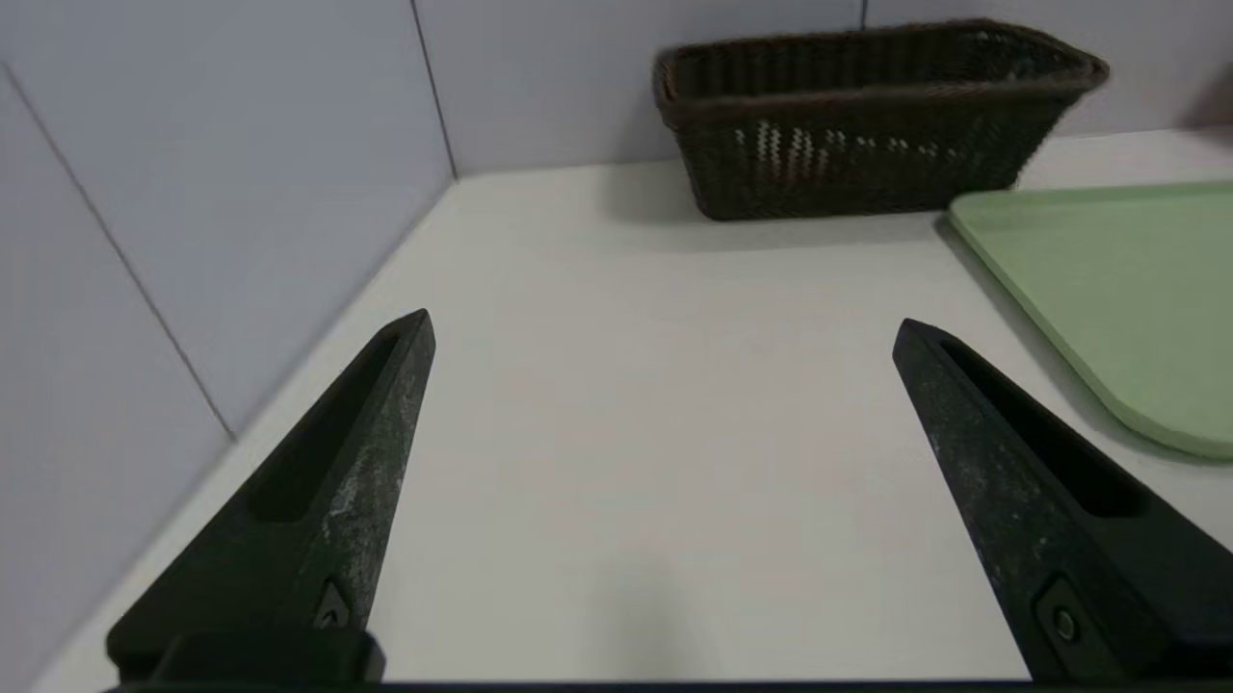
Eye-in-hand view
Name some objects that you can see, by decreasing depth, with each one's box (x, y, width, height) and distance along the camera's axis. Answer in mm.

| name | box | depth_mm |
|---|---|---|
| dark brown wicker basket | [654, 19, 454, 200] | 402 |
| green tray | [951, 183, 282, 276] | 352 |

